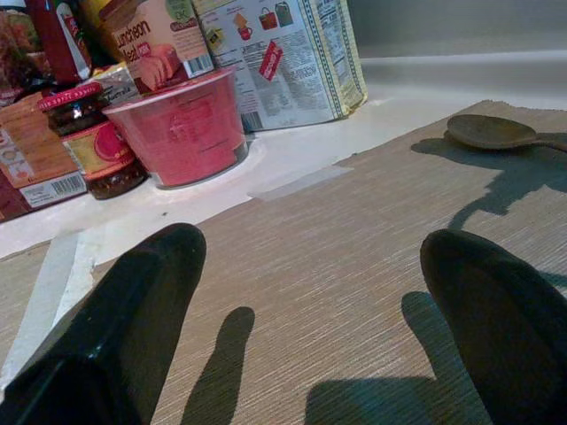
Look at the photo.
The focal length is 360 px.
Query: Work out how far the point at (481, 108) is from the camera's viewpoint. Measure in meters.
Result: I'd say 0.29 meters.
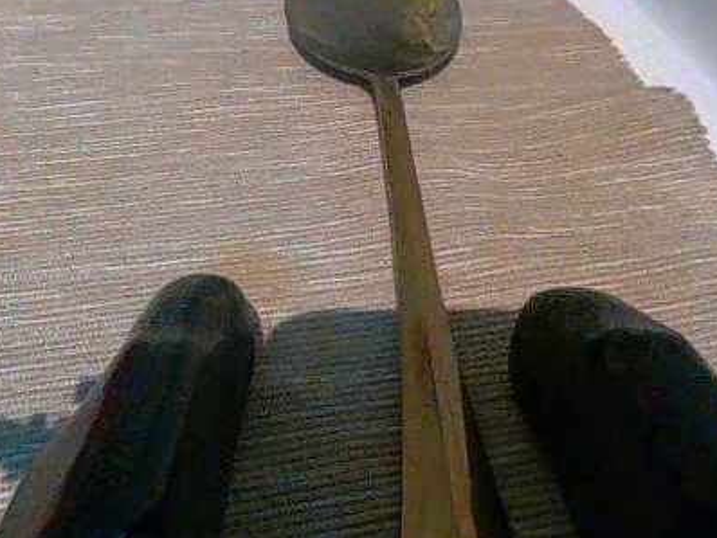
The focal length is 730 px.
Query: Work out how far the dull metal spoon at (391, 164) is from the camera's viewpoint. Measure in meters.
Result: I'd say 0.14 meters.
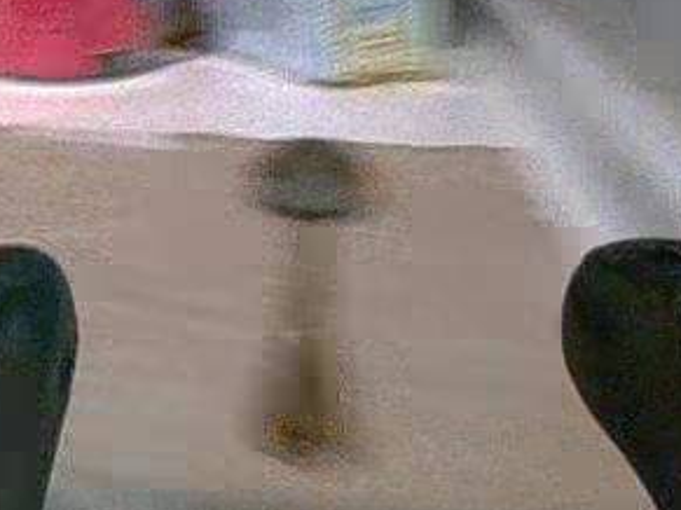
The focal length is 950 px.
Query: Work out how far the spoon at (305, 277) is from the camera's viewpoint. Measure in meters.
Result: I'd say 0.27 meters.
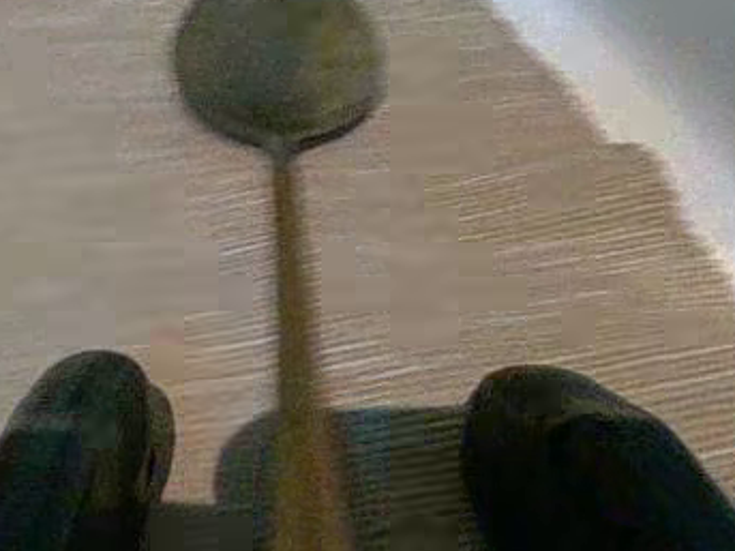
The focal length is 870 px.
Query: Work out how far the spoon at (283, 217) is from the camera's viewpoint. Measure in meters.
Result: I'd say 0.14 meters.
